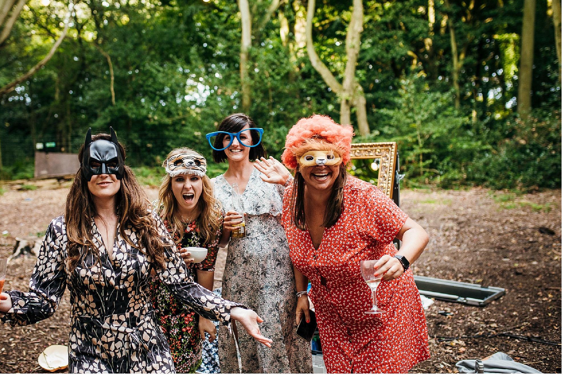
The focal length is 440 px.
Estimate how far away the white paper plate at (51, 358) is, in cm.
384.8
